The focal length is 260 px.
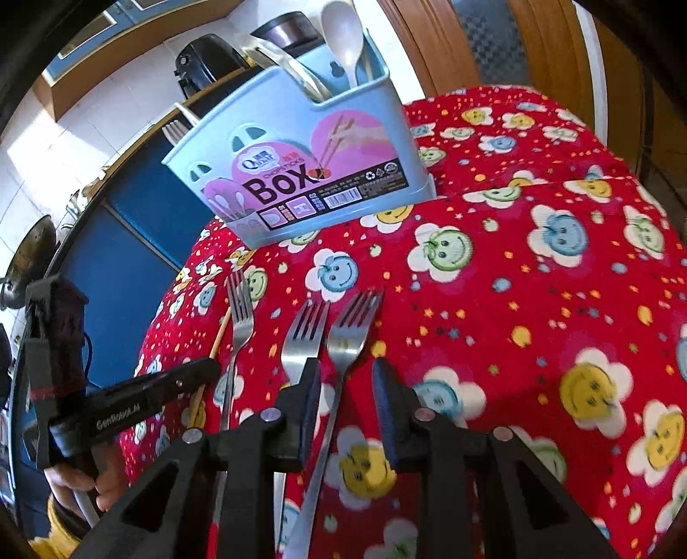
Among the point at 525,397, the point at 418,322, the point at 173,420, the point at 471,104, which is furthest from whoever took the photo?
the point at 471,104

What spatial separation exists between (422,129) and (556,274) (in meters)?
0.246

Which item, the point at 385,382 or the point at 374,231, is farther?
the point at 374,231

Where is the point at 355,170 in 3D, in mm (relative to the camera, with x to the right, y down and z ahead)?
(7, -85, 161)

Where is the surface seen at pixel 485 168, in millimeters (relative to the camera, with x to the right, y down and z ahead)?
(120, -111, 181)

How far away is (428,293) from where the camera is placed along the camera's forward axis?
0.454 ft

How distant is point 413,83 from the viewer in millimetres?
945

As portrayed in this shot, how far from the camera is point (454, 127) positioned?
0.232 m

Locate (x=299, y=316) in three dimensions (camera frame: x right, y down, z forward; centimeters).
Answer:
(-3.0, 1.1, 17.2)

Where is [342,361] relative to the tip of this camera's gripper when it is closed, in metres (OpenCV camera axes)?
(-0.002, -0.004, 0.005)

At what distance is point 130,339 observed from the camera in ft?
1.600

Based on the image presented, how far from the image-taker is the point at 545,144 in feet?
0.515

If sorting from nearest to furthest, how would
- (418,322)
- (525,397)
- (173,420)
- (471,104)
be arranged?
(525,397) < (418,322) < (173,420) < (471,104)

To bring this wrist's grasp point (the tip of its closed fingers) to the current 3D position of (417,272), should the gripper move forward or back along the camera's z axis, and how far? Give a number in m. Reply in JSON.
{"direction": "forward", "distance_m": 0.019}

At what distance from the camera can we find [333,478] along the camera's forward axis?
107mm

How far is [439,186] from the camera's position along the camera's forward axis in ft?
0.641

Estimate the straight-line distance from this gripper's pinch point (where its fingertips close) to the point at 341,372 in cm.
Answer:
0.6

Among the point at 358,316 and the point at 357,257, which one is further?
the point at 357,257

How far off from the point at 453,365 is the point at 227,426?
0.484 ft

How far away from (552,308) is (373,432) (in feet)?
0.343

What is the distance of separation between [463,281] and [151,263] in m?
0.666

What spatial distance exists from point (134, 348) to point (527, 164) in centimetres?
79.5

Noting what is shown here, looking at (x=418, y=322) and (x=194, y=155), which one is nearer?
(x=418, y=322)

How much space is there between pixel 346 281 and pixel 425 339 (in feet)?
0.224

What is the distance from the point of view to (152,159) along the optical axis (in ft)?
1.459

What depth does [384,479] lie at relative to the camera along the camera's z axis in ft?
0.318

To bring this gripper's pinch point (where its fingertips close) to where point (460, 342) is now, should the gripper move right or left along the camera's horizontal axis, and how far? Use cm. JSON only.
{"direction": "right", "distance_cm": 5.4}
